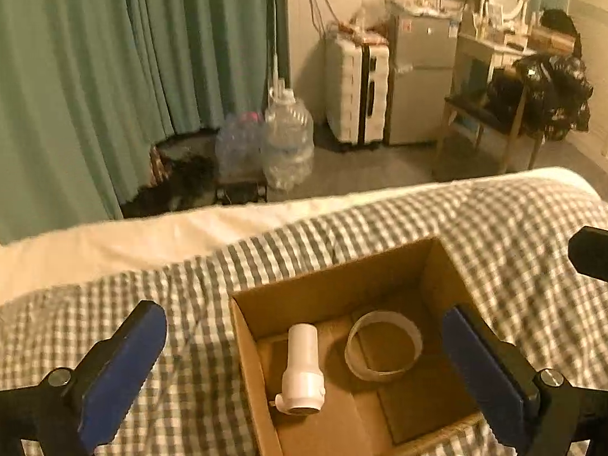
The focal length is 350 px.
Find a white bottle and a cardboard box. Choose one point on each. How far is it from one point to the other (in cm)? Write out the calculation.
White bottle: at (288, 144), depth: about 151.0 cm
Cardboard box: at (368, 427), depth: about 30.7 cm
Gap across the image: about 53.4 cm
Depth gap = 151.0 - 30.7 = 120.3 cm
Straight-line distance = sqrt(gap across the image^2 + depth gap^2) = sqrt(53.4^2 + 120.3^2) = 131.6 cm
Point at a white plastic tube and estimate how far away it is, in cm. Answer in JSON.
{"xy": [300, 396], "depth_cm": 29.7}
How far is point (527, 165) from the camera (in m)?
1.64
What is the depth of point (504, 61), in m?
1.64
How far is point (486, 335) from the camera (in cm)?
8.9
